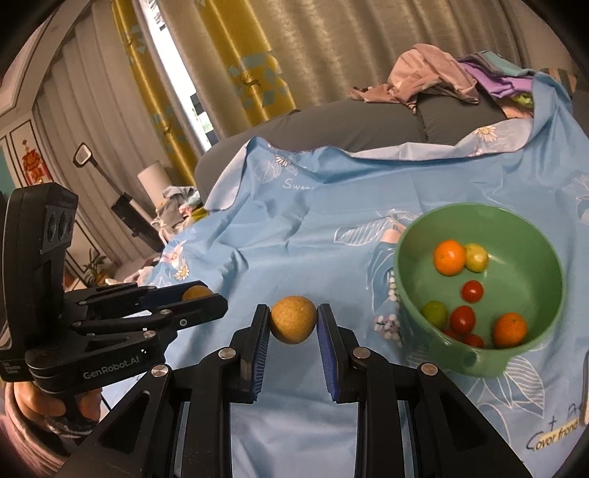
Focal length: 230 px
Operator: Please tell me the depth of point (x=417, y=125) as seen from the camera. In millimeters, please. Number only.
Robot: 464
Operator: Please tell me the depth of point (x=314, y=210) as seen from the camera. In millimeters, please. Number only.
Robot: 489
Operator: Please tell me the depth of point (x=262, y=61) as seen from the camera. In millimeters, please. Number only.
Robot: 764
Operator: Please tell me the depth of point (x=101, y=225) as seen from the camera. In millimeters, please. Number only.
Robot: 1617
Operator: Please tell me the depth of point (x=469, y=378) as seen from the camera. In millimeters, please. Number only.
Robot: 146
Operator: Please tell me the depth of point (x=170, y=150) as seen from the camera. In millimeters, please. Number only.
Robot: 1090
